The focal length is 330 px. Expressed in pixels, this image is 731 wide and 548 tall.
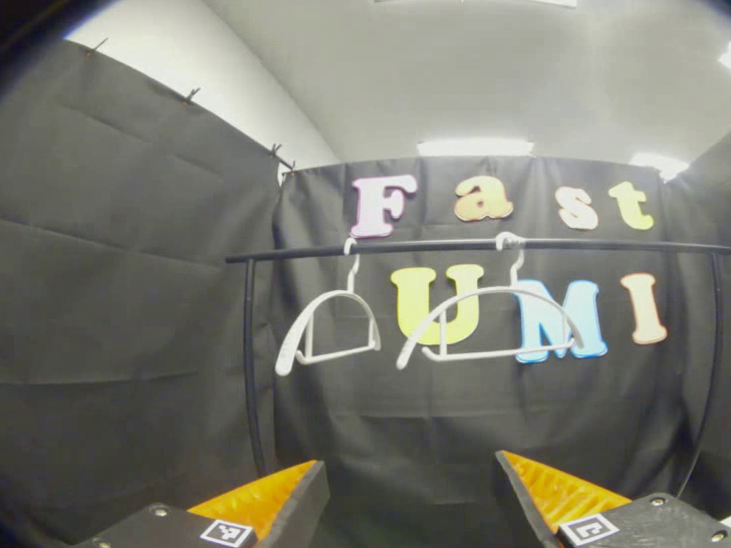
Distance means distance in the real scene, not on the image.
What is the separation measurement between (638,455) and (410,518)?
31.02 inches

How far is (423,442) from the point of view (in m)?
0.864

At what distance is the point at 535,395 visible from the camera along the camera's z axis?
2.597ft

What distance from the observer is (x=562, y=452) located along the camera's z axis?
2.215 feet

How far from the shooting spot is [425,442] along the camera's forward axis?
0.861 m

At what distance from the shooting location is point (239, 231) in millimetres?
1251

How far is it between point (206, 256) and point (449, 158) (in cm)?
114.2

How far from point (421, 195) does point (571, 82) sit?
178.3 cm

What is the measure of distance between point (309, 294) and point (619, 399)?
1.206 metres

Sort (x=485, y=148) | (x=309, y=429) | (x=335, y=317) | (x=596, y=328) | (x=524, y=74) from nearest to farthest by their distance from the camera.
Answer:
1. (x=596, y=328)
2. (x=309, y=429)
3. (x=335, y=317)
4. (x=524, y=74)
5. (x=485, y=148)

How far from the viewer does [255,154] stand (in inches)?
54.93

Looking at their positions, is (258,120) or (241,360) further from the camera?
(258,120)

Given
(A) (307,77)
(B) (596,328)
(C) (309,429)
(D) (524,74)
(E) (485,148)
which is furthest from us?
(E) (485,148)

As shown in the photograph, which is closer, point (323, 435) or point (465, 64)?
point (323, 435)

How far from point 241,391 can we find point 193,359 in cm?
26.2

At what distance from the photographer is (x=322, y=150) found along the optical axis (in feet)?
8.698

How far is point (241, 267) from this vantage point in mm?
1232

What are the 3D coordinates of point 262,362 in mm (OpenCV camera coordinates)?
(-413, 388, 1177)

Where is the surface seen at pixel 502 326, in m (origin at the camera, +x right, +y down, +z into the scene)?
(0.461, 0.198, 0.999)

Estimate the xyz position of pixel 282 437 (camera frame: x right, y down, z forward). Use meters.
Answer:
(-0.335, 0.695, 1.053)

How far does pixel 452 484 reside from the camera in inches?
30.63

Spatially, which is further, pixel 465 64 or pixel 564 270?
pixel 465 64

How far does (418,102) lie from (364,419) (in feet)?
8.621
